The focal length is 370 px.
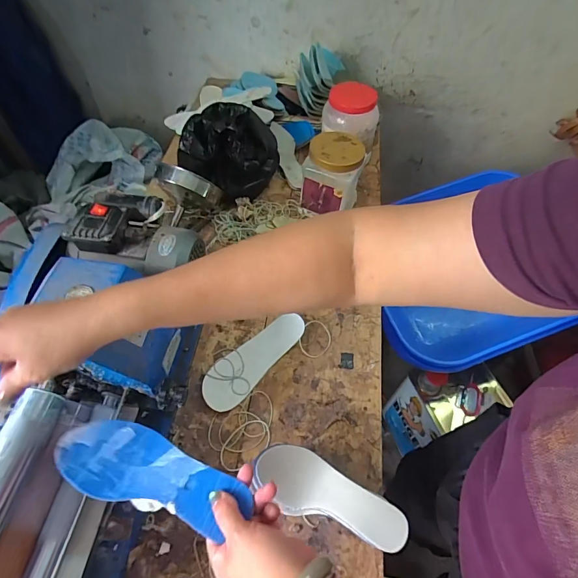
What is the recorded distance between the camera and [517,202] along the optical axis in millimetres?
239

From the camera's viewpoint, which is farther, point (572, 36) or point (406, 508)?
point (572, 36)

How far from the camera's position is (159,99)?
1.40m

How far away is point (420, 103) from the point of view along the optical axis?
1286mm

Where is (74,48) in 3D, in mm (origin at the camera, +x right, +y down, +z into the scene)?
(-715, -802, 1237)

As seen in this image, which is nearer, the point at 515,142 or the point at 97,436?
the point at 97,436

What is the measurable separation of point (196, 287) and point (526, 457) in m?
0.26

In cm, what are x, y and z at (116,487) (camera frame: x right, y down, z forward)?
(-19.0, 21.9, 40.9)

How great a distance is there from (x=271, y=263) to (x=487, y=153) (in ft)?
4.59

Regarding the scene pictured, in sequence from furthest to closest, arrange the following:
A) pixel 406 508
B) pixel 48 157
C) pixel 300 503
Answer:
pixel 48 157
pixel 406 508
pixel 300 503

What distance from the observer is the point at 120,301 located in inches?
12.09

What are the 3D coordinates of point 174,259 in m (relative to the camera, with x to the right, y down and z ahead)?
(-0.189, -0.049, 0.609)

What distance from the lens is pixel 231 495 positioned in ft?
1.21

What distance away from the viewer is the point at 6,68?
115.1 centimetres

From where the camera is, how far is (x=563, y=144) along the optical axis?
1.21 meters

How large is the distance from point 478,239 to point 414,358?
2.414 feet

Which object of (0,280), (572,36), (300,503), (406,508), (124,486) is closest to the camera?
(124,486)

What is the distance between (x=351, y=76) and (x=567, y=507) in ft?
4.28

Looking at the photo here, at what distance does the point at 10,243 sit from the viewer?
3.937 ft

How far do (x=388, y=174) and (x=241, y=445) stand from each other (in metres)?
1.24

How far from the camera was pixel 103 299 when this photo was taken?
1.009ft

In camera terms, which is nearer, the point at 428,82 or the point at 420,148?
the point at 428,82

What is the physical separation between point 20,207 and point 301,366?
1306 mm
